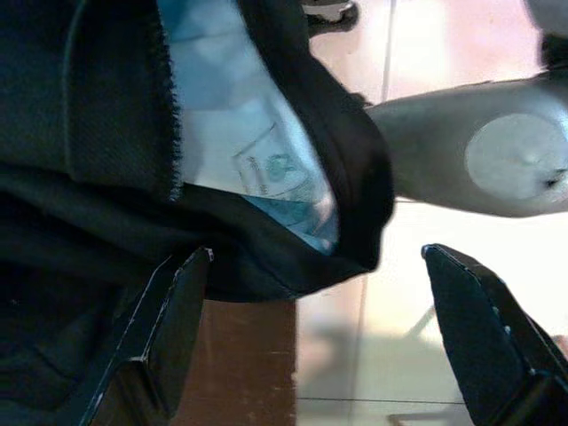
(1) Not the pixel distance, the real one: how far is the surface at (98,150) from the surface at (49,105)?
Solution: Roughly 0.012 metres.
(2) What's the depth of the surface at (184,232) in this frame?
Solution: Roughly 0.105 metres.
(3) Please compute the straight-line distance between the surface at (514,399) and the surface at (255,291).
Solution: Roughly 0.071 metres.
